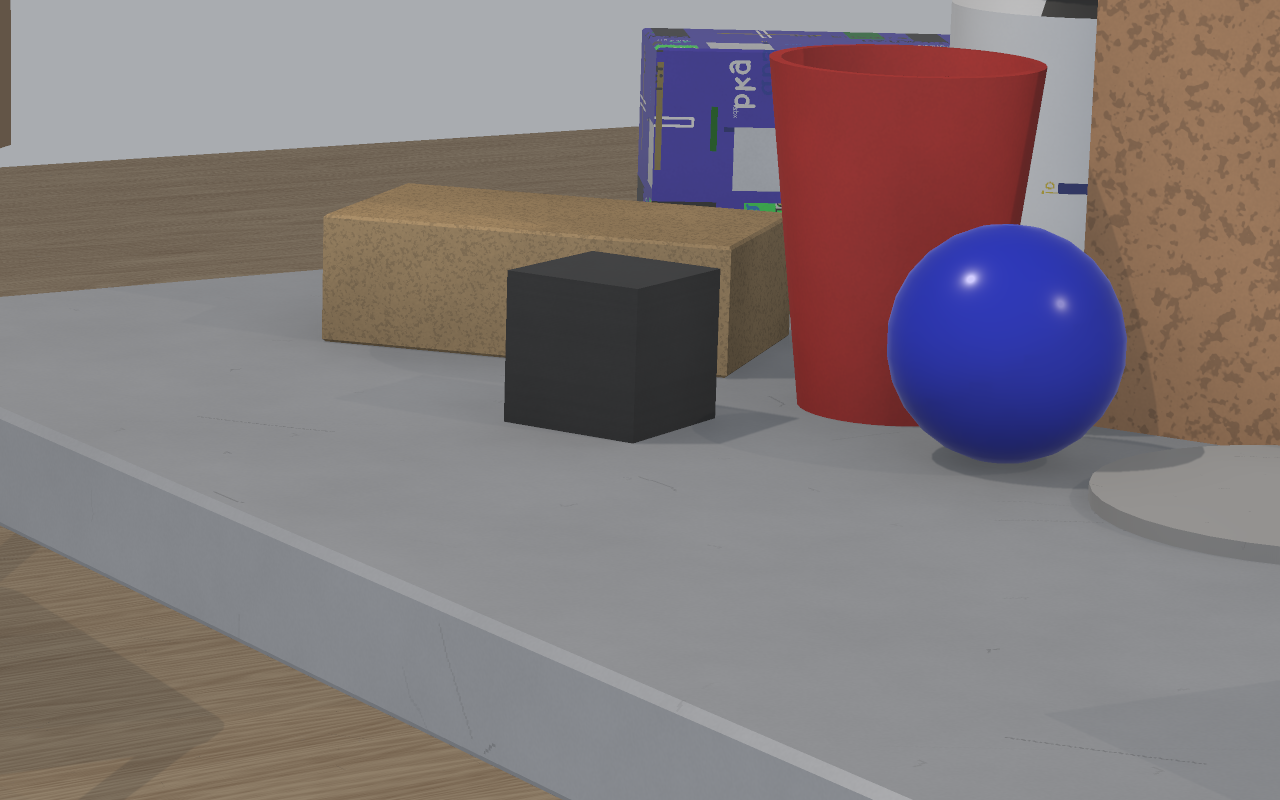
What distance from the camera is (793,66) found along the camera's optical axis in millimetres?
925

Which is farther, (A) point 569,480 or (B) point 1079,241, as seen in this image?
(B) point 1079,241

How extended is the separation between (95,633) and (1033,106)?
7.824ft

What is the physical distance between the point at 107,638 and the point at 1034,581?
249.1cm

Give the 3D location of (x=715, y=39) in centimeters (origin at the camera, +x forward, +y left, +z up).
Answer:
(112.8, -2.2, 10.7)

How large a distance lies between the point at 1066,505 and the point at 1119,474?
0.069ft

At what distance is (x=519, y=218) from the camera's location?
1017 millimetres

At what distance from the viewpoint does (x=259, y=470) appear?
87.0 centimetres

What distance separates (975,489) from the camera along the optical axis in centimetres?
87.3

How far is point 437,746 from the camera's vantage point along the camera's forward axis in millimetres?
2946

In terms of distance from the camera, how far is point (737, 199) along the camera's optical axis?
3.653ft

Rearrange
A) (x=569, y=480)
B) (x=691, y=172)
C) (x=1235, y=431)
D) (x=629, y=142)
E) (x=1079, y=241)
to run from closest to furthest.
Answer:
1. (x=569, y=480)
2. (x=1235, y=431)
3. (x=1079, y=241)
4. (x=691, y=172)
5. (x=629, y=142)

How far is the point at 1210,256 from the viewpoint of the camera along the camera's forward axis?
0.921 m

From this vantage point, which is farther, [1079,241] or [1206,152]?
[1079,241]

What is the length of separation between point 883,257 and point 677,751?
25.4 cm

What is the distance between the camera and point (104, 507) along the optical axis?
0.882m

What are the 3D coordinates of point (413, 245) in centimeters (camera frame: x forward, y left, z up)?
(100.8, 6.0, 4.1)
